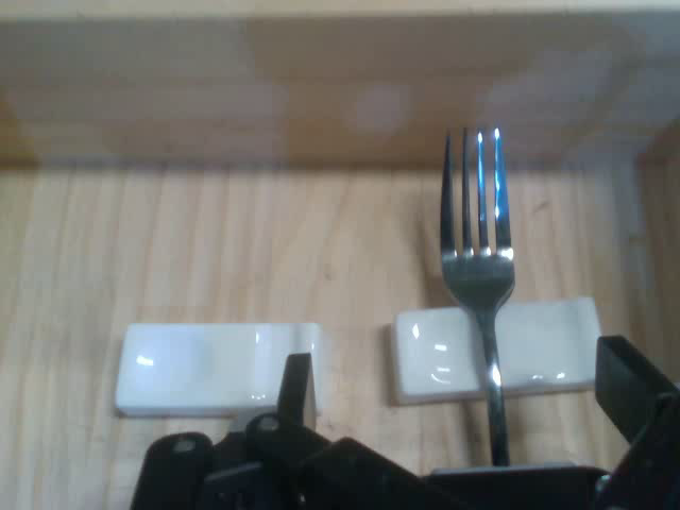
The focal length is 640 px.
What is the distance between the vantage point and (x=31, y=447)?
242mm

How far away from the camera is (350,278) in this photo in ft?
0.852

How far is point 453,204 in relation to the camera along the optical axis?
25.2 cm

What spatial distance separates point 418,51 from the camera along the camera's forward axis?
0.209m

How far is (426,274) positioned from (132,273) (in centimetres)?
12.0

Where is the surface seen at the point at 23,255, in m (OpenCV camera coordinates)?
(-0.132, 0.001, 0.270)

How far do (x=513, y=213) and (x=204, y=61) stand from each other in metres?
0.136

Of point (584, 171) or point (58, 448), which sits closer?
point (58, 448)

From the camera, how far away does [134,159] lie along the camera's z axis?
0.916 feet

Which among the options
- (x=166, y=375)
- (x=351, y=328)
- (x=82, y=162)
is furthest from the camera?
(x=82, y=162)

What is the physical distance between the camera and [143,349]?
0.234 meters

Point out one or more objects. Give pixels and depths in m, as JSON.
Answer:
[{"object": "fork", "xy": [479, 278], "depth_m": 0.234}]

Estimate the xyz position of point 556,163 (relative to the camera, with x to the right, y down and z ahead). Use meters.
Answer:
(0.091, -0.038, 0.272)

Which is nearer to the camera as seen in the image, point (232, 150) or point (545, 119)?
point (545, 119)

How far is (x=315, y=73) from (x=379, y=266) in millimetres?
82

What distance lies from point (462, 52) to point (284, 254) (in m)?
0.107

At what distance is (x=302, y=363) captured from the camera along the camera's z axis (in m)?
0.168

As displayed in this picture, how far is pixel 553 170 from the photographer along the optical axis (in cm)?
27.2
